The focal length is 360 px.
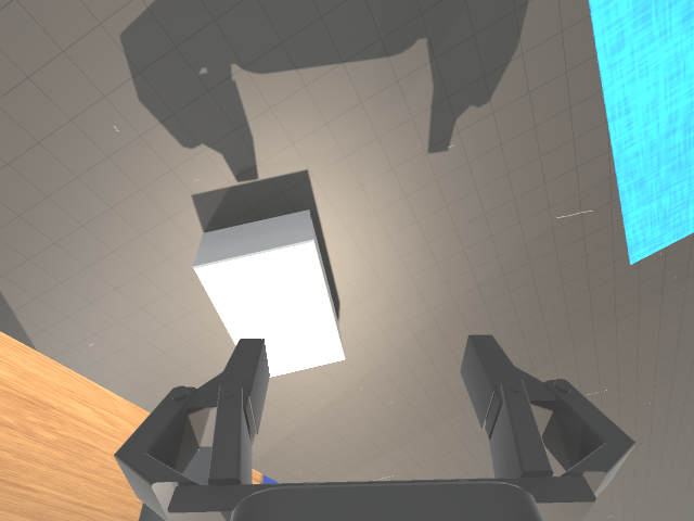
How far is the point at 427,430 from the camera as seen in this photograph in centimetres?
33.8

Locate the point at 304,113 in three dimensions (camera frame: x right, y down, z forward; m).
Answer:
(-0.018, -0.063, 0.156)

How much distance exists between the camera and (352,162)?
0.172 metres

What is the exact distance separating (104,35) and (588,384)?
1.382ft

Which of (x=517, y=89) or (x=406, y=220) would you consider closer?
(x=517, y=89)

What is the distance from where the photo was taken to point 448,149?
176 millimetres

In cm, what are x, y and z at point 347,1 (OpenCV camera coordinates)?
(0.0, -9.7, 13.5)

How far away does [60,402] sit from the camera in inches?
57.06

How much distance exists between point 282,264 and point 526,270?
16.1 centimetres

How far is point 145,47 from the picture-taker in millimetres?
133

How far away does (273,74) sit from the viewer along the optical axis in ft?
0.476

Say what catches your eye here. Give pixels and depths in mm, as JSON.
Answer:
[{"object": "box", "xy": [273, 290], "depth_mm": 173}]

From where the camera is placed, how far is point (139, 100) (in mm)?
143

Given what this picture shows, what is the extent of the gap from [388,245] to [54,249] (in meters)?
0.168

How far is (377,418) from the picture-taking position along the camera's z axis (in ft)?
1.023

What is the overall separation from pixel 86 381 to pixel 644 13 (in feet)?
5.870

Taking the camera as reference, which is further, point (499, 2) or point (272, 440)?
point (272, 440)

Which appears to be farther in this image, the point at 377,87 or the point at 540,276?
the point at 540,276
